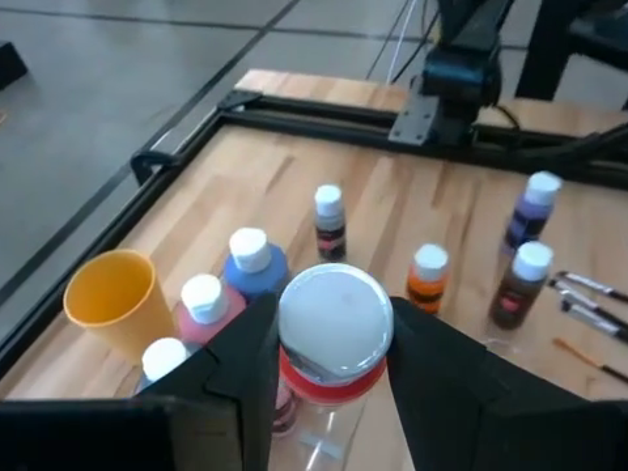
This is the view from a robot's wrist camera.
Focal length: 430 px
Question: I want to know how far the point at (572, 166) is from the camera.
A) 112.1 cm B) 229.8 cm C) 54.7 cm D) 26.7 cm
Answer: C

Question: Which has the larger depth value, the point at (26, 267) or the red paint bottle at pixel (329, 343)?
A) the point at (26, 267) B) the red paint bottle at pixel (329, 343)
Answer: A

Question: Depth reading at the point at (360, 73)?
A) 152.4 cm B) 244.5 cm
Answer: B

Question: For the point at (216, 26) and the point at (334, 164), whose distance to the camera is larger?
A) the point at (216, 26) B) the point at (334, 164)
Answer: A

Question: Let me check the distance from the red paint bottle at pixel (329, 343) to the point at (216, 26).
A) 193.9 cm B) 342.3 cm
Answer: B

